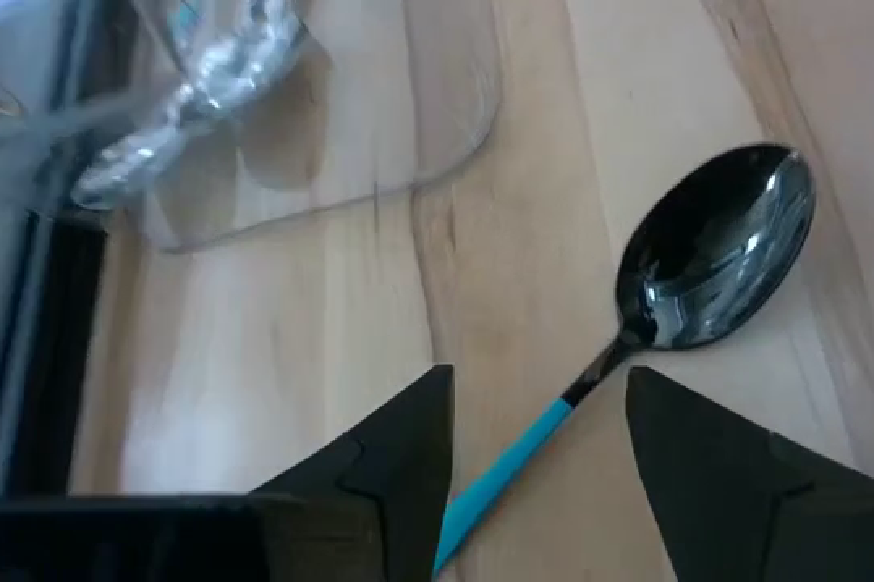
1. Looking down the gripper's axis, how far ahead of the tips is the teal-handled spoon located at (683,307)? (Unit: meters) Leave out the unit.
0.016
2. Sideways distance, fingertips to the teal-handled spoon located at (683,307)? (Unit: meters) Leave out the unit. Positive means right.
0.033
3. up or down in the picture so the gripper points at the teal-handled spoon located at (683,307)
up
